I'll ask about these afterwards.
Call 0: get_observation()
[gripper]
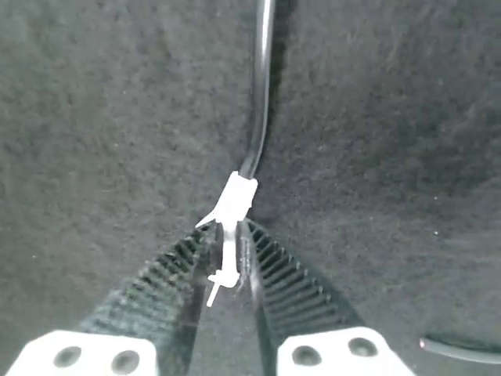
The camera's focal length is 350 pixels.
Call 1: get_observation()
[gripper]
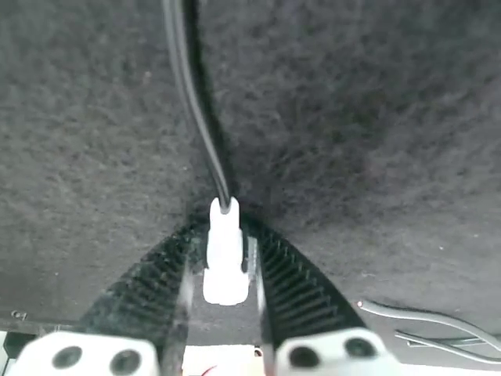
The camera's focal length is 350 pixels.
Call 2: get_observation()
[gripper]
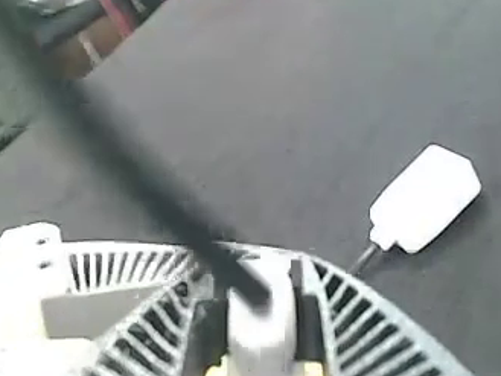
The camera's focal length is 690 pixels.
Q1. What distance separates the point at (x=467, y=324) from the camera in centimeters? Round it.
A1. 27 cm

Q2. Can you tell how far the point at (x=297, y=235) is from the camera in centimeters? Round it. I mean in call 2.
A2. 36 cm

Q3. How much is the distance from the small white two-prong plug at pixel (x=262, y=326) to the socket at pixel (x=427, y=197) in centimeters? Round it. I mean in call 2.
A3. 21 cm

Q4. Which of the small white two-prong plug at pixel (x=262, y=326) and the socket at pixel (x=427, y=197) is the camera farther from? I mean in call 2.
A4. the socket

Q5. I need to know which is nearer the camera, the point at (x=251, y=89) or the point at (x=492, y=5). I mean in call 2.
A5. the point at (x=492, y=5)

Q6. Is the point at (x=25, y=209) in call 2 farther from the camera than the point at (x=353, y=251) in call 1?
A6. yep

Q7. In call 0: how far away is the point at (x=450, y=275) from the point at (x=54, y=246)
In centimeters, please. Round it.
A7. 15 cm

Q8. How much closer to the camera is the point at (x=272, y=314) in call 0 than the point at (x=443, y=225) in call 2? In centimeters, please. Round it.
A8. 23 cm

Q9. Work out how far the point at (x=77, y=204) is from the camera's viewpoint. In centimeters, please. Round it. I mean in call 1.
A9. 10 cm

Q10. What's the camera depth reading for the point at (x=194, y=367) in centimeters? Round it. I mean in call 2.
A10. 10 cm

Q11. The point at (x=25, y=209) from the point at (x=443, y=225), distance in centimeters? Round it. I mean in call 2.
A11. 34 cm

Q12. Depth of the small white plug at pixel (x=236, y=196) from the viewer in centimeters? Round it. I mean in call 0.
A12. 12 cm

